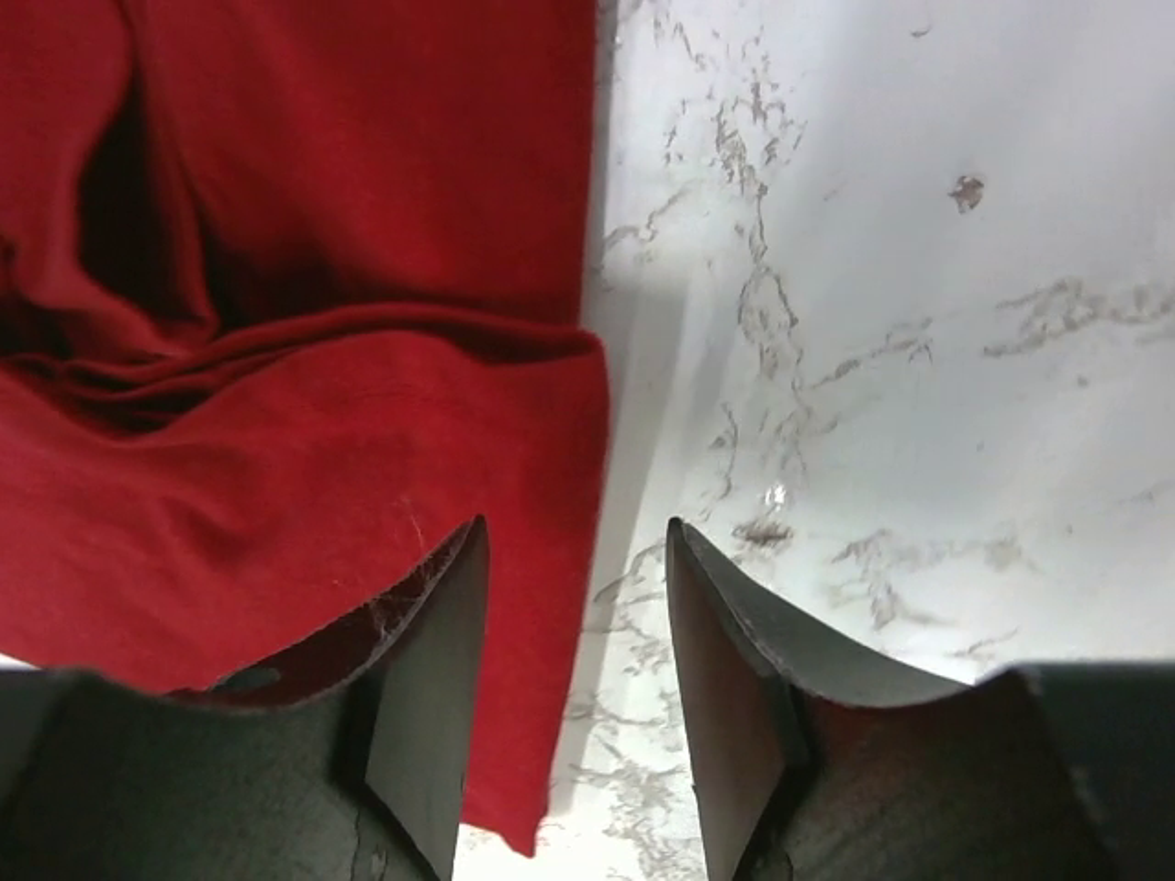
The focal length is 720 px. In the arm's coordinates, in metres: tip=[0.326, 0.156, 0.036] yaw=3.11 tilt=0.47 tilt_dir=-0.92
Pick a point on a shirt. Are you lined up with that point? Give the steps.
Shirt: at (331, 368)
Spot straight below the gripper: (604, 487)
Offset right in the picture ≈ -0.061 m
Offset up in the picture ≈ 0.027 m
Picture right, in the arm's axes = (cos(yaw), sin(yaw)) = (cos(3.11), sin(3.11)) = (-1.000, 0.032)
Picture up, in the arm's axes = (-sin(yaw), cos(yaw)) = (-0.032, -1.000)
Move = offset right · picture right + offset up · picture up = -0.061 · (-1.000, 0.032) + 0.027 · (-0.032, -1.000) = (0.060, -0.029) m
Target = tip + move = (0.326, 0.156) + (0.060, -0.029) = (0.386, 0.127) m
Length of the move = √(0.060² + (-0.029)²) = 0.067 m
Lined up (within 0.02 m)? 0.067 ≥ 0.02, so no
